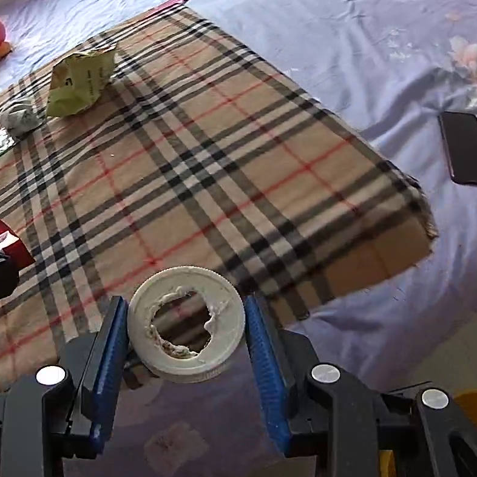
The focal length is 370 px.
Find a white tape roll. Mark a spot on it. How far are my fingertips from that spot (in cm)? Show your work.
Where the fingertips would meet: pixel (193, 313), depth: about 12.9 cm
White tape roll: pixel (173, 283), depth: about 12.6 cm
Forward = object depth - fingertip depth = 12.6 - 12.9 = -0.3 cm
Right of the fingertips: about -0.7 cm
Down from the fingertips: about -1.2 cm
Total distance = sqrt(forward^2 + right^2 + down^2) = sqrt((-0.3)^2 + (-0.7)^2 + (-1.2)^2) = 1.4 cm
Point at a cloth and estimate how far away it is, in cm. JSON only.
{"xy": [203, 159], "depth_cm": 23.5}
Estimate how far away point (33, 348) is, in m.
0.190
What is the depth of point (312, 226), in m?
0.182
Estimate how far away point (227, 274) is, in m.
0.182
